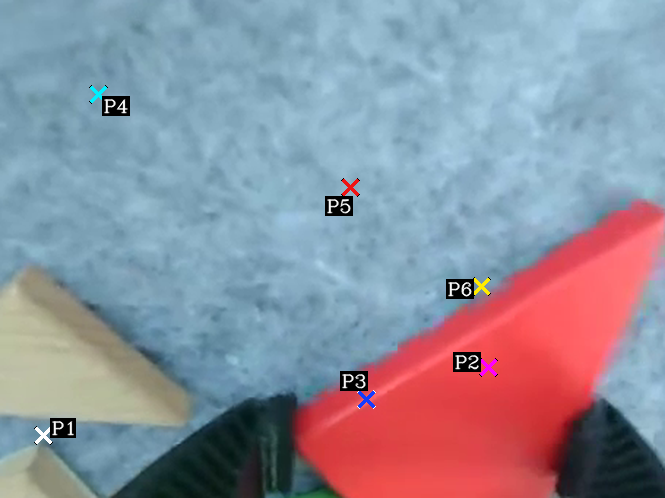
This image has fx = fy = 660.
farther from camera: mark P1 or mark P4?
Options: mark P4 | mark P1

mark P1

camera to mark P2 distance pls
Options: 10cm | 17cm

10cm

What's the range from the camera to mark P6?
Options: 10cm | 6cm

10cm

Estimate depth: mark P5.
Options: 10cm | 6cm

10cm

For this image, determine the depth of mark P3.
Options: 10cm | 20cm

10cm

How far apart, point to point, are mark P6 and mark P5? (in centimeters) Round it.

3cm.

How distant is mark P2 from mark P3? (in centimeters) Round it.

2cm.

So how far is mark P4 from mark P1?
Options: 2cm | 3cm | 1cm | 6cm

6cm

